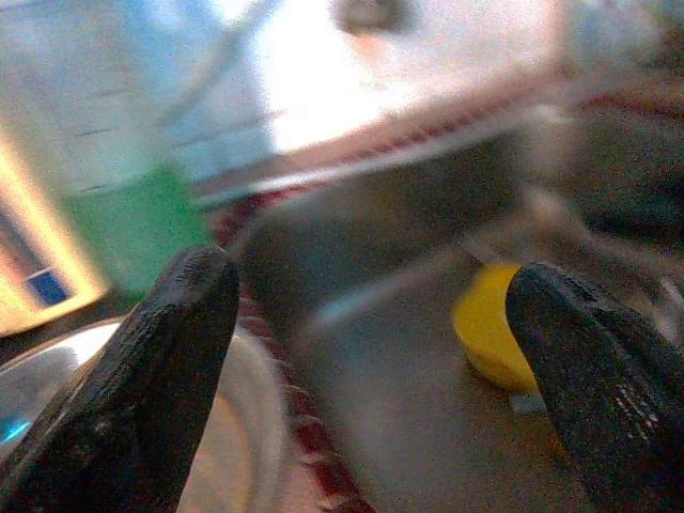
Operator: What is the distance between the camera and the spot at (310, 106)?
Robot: About 44.7 centimetres.
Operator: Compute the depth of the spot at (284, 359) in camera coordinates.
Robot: About 23.6 centimetres.
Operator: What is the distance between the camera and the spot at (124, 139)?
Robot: About 21.4 centimetres.
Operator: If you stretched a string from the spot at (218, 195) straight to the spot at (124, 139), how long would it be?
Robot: About 16.1 centimetres.
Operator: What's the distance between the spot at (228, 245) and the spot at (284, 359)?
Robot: About 13.4 centimetres.
